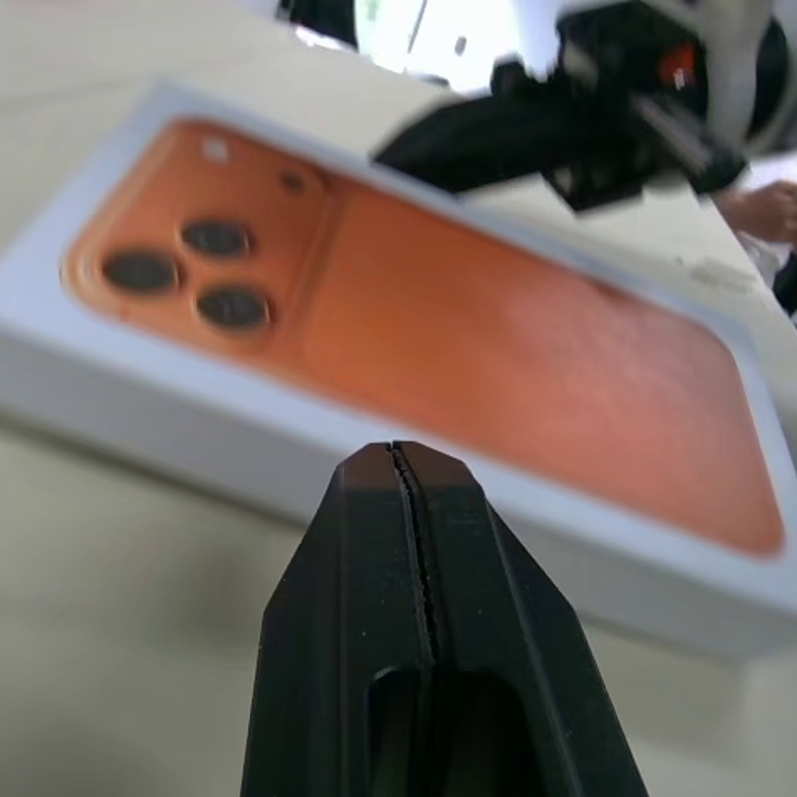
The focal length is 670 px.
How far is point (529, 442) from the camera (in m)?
0.13
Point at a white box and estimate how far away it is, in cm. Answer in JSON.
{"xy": [190, 415], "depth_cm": 12.1}
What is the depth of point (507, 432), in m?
0.13
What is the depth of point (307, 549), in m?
0.07
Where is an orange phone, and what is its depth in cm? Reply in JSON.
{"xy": [235, 250], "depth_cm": 14.1}
